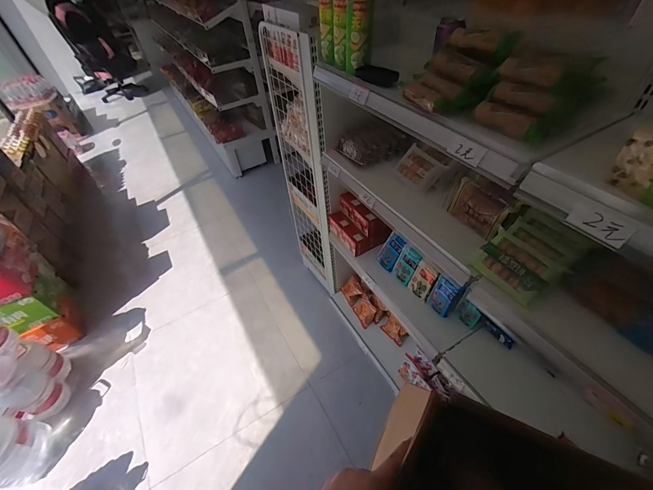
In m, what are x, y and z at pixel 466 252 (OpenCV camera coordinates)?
(0.407, 0.021, 0.882)

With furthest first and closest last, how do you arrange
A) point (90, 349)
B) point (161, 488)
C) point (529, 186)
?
point (90, 349) → point (161, 488) → point (529, 186)

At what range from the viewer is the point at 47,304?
1592mm

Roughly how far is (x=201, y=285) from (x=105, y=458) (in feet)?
3.164

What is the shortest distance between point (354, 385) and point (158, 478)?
3.164 feet

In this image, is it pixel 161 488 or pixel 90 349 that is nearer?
pixel 161 488

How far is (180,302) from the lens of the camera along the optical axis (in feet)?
6.332

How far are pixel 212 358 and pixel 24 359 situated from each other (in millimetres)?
812

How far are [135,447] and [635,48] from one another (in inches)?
88.44

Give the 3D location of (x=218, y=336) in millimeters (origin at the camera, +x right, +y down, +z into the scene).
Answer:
(-635, 536, 1780)

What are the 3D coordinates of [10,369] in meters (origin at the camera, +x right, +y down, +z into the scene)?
(-1.339, 0.528, 1.285)

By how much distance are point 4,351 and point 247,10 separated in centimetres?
259.1

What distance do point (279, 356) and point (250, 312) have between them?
0.339 metres

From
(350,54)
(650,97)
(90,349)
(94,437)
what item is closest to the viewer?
(650,97)

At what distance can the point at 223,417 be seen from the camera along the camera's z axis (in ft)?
5.054

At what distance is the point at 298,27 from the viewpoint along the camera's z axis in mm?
944

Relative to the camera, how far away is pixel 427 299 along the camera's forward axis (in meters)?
1.127

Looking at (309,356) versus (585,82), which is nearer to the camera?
(585,82)

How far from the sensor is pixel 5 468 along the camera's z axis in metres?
1.197

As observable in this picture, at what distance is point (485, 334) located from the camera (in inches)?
40.67

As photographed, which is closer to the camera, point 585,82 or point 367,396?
point 585,82

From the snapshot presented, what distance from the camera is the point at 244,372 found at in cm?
166.4

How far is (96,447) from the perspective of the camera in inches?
57.43
